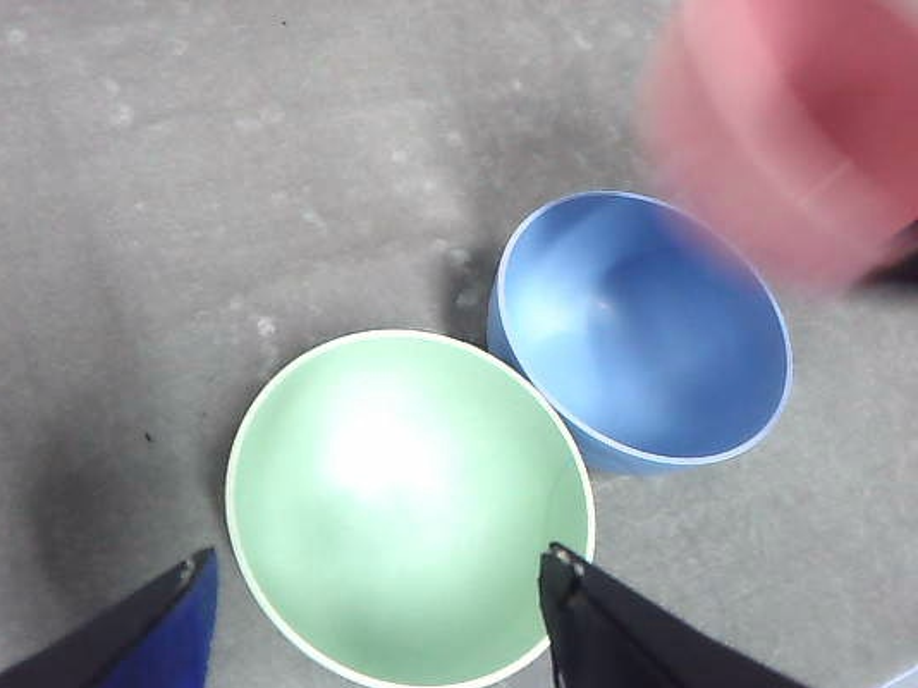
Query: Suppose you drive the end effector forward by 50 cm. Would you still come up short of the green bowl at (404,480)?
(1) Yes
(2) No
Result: (2) No
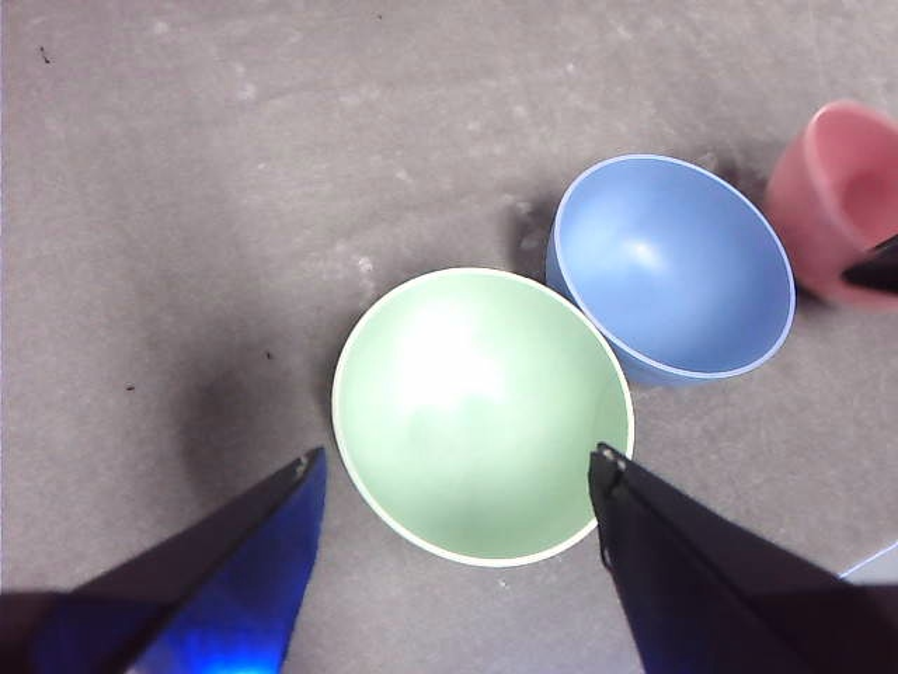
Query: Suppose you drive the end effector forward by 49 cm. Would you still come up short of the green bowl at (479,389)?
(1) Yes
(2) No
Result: (2) No
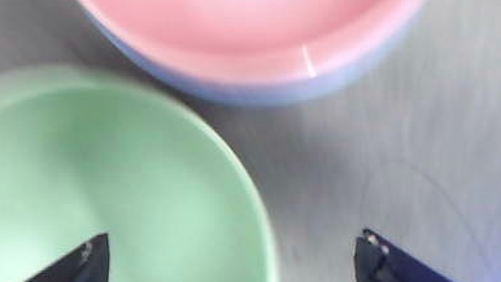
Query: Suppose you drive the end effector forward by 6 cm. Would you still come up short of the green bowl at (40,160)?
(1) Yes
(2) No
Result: (1) Yes
